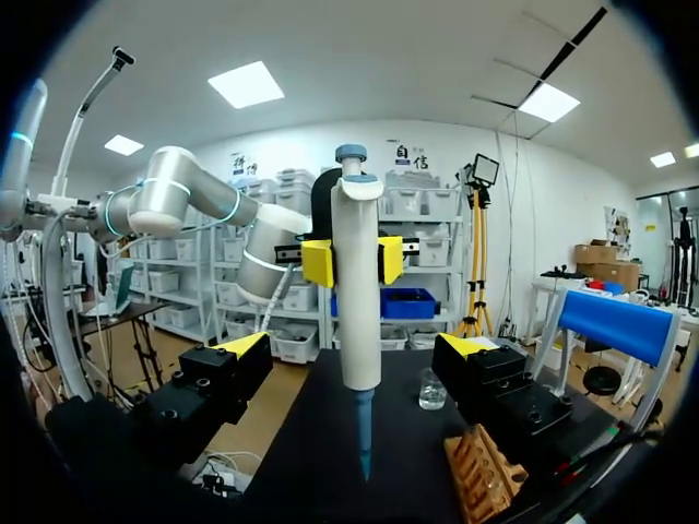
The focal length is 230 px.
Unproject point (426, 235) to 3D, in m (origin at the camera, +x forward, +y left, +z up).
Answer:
(1.743, -0.566, 0.159)

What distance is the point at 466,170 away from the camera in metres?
1.751

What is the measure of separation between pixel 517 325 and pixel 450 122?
2.618 metres

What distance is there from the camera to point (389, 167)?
234.7 centimetres

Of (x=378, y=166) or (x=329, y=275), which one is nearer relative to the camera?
(x=329, y=275)

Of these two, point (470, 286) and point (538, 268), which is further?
point (538, 268)

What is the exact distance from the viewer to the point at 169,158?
32.7 centimetres

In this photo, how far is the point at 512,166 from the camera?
2215 mm

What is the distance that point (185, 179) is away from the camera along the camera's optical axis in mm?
369

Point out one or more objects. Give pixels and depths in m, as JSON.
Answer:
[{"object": "pipette", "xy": [357, 296], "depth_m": 0.121}]

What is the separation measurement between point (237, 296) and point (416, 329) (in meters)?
1.817

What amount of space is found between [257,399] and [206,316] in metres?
1.336

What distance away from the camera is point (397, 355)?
2.263 ft

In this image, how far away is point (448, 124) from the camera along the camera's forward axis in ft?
7.466

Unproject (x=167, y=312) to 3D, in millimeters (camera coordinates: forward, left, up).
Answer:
(2179, 2405, -738)

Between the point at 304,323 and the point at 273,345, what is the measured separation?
393 millimetres

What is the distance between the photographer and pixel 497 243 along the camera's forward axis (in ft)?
7.367

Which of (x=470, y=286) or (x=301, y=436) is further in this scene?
(x=470, y=286)
